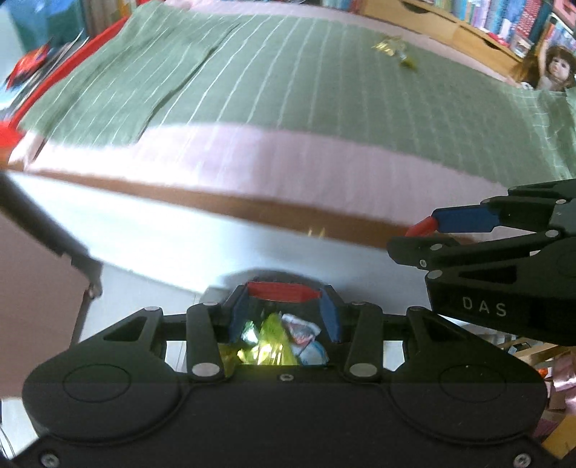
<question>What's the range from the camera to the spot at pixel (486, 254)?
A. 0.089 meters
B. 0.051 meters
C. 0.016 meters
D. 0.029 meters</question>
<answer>A. 0.089 meters</answer>
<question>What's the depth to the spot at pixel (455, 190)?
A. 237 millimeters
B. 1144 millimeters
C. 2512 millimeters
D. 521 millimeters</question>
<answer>A. 237 millimeters</answer>
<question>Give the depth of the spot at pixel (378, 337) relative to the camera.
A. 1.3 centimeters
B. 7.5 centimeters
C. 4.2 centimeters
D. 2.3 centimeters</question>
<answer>B. 7.5 centimeters</answer>
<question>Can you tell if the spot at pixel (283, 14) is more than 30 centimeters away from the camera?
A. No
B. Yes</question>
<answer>B. Yes</answer>
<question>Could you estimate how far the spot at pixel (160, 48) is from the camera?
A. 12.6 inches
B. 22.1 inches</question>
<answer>A. 12.6 inches</answer>
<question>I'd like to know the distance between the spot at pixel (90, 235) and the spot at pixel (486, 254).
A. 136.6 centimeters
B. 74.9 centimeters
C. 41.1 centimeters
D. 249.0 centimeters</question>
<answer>B. 74.9 centimeters</answer>
